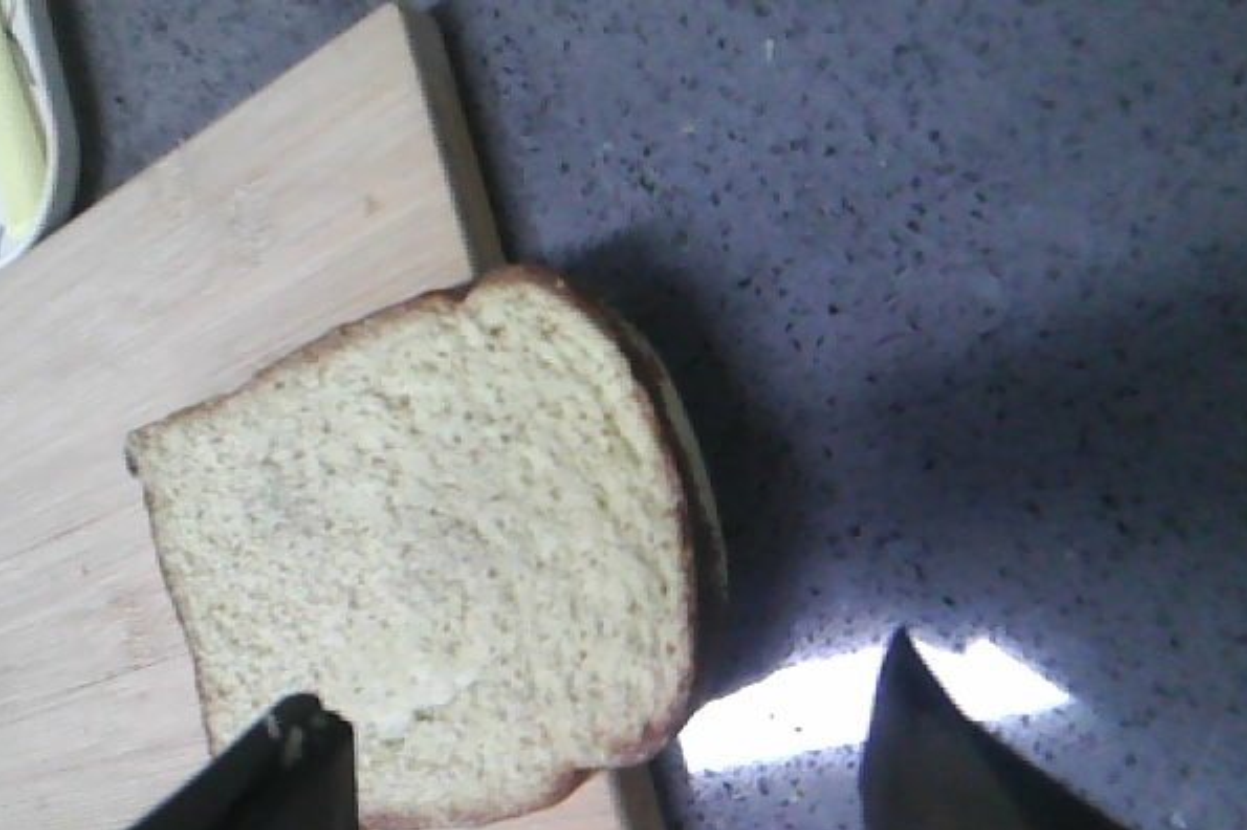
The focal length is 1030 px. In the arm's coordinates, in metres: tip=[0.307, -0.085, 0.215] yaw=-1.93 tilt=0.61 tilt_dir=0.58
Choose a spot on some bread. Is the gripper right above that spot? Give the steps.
Bread: pixel (434, 529)
Going straight down, the gripper lands at: (865, 622)
Offset right in the picture ≈ -0.081 m
Offset up in the picture ≈ 0.021 m
Picture right, in the arm's axes = (cos(yaw), sin(yaw)) = (cos(-1.93), sin(-1.93)) = (-0.352, -0.936)
Picture up, in the arm's axes = (-sin(yaw), cos(yaw)) = (0.936, -0.352)
Move = offset right · picture right + offset up · picture up = -0.081 · (-0.352, -0.936) + 0.021 · (0.936, -0.352) = (0.048, 0.068) m
Goal = tip + move = (0.307, -0.085) + (0.048, 0.068) = (0.355, -0.017) m
Length of the move = √(0.048² + 0.068²) = 0.083 m
Lined up (within 0.02 m)? 0.083 ≥ 0.02, so no
